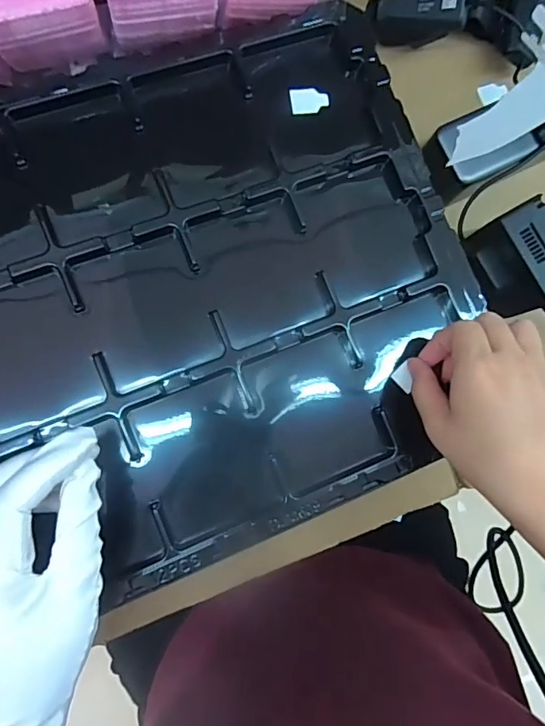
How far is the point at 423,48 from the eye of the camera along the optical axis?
1.438 feet

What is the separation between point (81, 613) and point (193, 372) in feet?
0.498

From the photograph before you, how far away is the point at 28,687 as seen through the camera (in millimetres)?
225

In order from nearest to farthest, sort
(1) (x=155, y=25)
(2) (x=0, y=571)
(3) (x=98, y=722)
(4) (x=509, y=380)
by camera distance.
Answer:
(2) (x=0, y=571), (4) (x=509, y=380), (1) (x=155, y=25), (3) (x=98, y=722)

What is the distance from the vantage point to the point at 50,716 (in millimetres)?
237

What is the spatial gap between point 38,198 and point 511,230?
50.6 centimetres

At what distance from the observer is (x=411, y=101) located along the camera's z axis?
0.464m

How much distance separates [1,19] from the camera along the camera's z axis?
299 mm

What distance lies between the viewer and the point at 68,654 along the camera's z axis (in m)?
0.233

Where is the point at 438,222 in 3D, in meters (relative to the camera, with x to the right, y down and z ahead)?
(0.123, -0.104, 0.355)

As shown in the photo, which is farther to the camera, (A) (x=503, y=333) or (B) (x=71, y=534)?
(A) (x=503, y=333)

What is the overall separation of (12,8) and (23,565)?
0.325 m

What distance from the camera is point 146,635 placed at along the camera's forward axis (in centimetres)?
55.2

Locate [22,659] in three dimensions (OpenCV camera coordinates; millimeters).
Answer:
(-115, 137, 222)

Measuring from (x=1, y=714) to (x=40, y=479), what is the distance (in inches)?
4.24

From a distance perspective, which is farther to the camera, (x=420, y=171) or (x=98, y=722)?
(x=98, y=722)

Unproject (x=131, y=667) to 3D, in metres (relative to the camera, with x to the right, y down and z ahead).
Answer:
(-0.157, 0.340, 0.536)

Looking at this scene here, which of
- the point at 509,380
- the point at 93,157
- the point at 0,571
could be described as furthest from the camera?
the point at 93,157

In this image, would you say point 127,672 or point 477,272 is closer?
point 477,272

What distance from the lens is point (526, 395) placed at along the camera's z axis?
27.4 centimetres

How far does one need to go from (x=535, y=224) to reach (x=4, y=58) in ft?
1.329

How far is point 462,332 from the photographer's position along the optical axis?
0.304 m

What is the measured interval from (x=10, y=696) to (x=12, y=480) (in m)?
0.098
